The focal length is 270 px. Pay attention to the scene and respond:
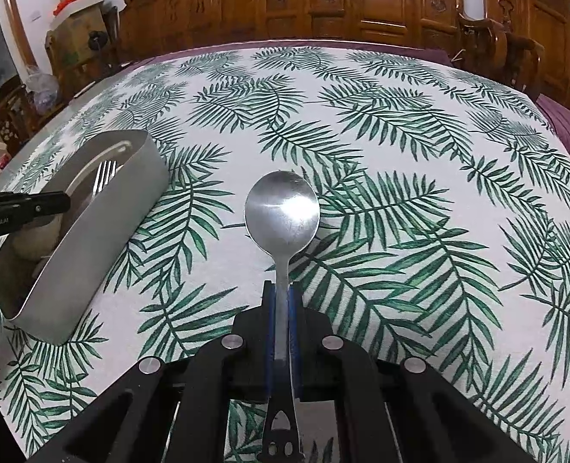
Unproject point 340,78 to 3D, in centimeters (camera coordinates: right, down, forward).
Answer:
(8.7, -23.6, 35.5)

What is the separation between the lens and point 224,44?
1.116 meters

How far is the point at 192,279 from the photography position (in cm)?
17.4

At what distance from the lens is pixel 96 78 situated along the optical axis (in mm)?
1239

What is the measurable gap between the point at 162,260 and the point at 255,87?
0.297 meters

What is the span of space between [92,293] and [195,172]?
0.492 ft

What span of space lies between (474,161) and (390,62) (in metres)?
0.314

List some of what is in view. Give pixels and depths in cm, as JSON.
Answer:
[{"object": "tray", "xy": [111, 232], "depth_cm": 18.2}, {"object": "metal spoon", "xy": [282, 213], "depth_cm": 14.9}]

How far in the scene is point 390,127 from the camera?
0.259 m

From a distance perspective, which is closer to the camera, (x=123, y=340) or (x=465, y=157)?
(x=123, y=340)

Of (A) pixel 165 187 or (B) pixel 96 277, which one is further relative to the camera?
(A) pixel 165 187

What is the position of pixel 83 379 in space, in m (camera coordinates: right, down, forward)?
(-0.146, 0.110, 0.128)

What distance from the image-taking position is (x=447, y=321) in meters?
0.134

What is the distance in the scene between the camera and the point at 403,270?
0.160 meters

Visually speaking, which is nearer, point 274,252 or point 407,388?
point 407,388

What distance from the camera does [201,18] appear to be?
1056 mm

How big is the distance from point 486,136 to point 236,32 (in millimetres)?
1312

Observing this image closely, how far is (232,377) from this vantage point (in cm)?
6.9
